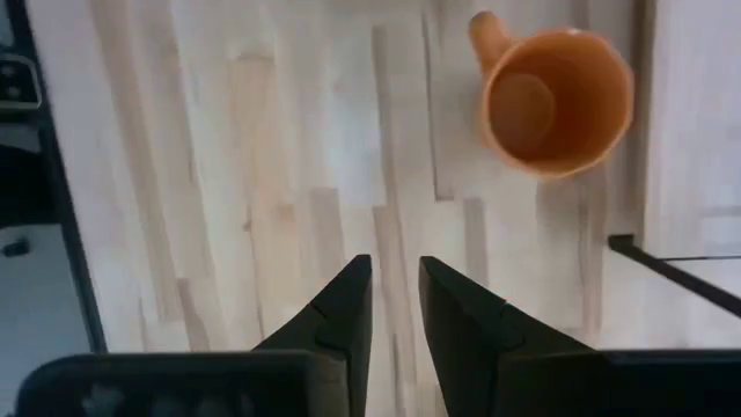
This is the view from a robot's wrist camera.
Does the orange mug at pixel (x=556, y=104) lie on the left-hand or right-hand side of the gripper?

Right.

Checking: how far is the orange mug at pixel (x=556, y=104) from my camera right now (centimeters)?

About 30.6 cm.

